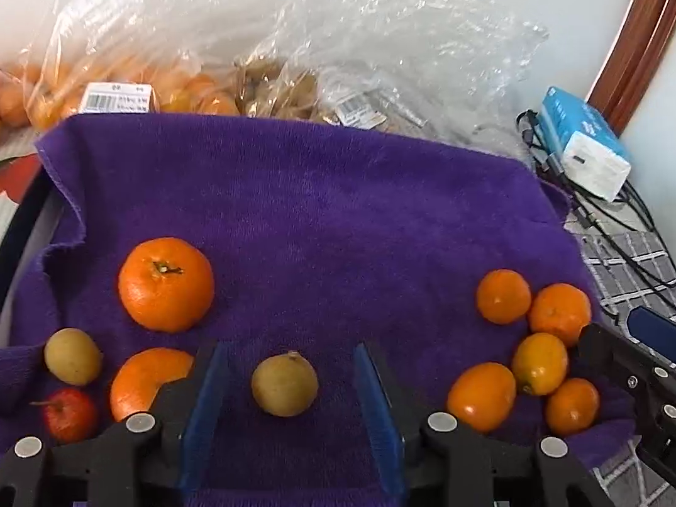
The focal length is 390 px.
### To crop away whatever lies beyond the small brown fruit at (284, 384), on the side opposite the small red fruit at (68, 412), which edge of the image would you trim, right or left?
right

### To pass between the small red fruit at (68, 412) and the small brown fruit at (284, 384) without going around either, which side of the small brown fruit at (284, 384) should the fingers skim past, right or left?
left

